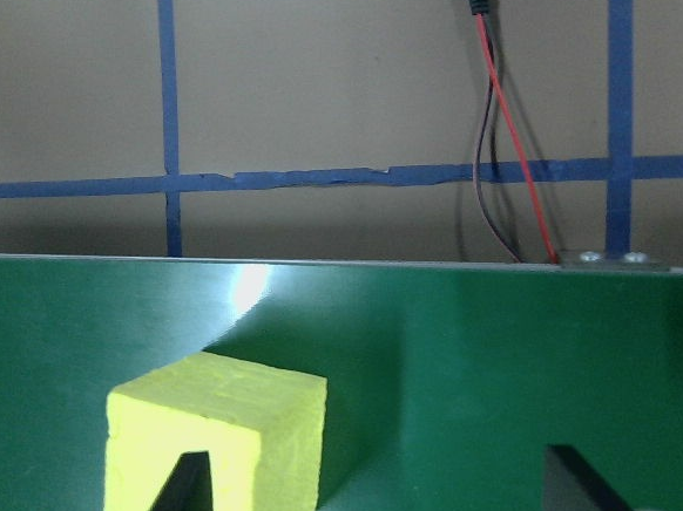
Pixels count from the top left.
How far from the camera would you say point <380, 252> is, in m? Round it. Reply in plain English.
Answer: 0.28 m from the camera.
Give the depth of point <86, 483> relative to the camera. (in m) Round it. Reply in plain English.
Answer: Somewhere near 0.27 m.
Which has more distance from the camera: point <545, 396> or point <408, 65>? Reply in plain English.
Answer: Point <408, 65> sits farther back.
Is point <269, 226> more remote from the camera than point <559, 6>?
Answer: Yes.
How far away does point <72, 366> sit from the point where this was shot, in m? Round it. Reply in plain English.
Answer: Roughly 0.27 m.
